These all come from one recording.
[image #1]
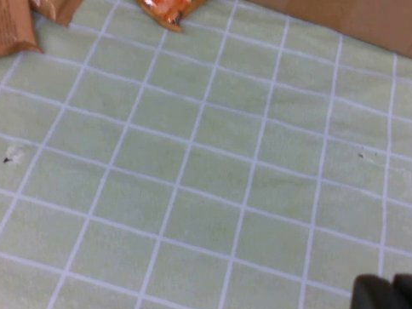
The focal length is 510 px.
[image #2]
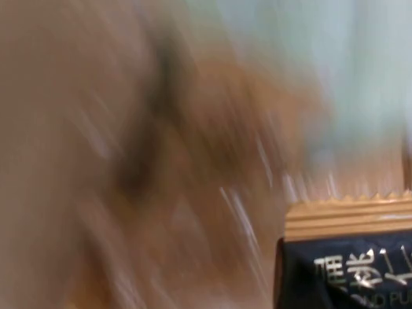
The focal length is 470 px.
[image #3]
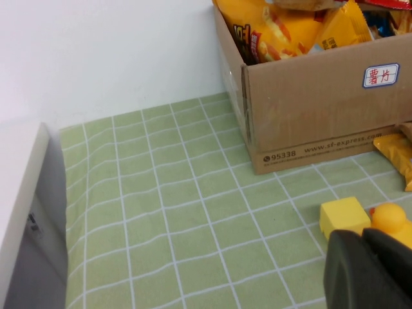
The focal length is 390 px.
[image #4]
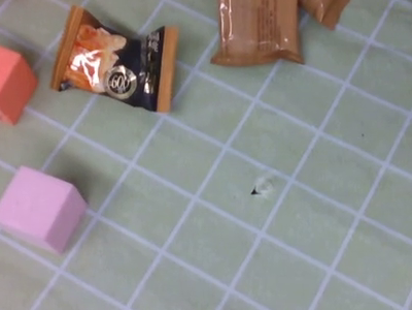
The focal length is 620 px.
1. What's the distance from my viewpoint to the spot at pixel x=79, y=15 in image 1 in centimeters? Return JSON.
{"estimate_cm": 43.3}
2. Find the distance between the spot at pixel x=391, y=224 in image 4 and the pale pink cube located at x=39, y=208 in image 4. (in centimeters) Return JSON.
{"estimate_cm": 21.5}
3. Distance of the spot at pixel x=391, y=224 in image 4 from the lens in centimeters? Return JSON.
{"estimate_cm": 38.7}
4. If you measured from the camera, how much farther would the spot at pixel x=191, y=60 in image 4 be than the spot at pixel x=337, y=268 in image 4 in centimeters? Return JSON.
{"estimate_cm": 6.5}
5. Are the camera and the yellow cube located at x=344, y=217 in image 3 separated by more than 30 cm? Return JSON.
{"estimate": true}
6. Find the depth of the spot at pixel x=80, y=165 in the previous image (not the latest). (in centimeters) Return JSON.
{"estimate_cm": 61.8}
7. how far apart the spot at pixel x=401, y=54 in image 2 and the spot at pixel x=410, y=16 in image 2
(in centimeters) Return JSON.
{"estimate_cm": 1.6}
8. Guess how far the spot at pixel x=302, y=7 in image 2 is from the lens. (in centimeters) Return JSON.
{"estimate_cm": 21.5}
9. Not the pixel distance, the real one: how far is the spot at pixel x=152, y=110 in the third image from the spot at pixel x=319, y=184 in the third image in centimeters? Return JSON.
{"estimate_cm": 33.8}
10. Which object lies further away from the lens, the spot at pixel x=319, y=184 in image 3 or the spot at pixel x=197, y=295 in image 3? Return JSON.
{"estimate": "spot at pixel x=319, y=184 in image 3"}
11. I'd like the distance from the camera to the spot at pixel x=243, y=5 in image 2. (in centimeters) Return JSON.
{"estimate_cm": 21.9}
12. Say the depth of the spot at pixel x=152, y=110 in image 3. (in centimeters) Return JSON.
{"estimate_cm": 69.5}
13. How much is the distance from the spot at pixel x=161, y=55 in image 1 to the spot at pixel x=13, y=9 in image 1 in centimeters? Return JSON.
{"estimate_cm": 11.7}
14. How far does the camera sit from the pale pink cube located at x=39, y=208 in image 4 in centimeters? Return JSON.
{"estimate_cm": 36.9}
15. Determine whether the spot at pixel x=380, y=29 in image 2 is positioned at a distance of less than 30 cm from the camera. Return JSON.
{"estimate": true}
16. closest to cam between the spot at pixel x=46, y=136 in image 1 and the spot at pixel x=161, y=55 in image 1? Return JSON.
{"estimate": "spot at pixel x=46, y=136 in image 1"}
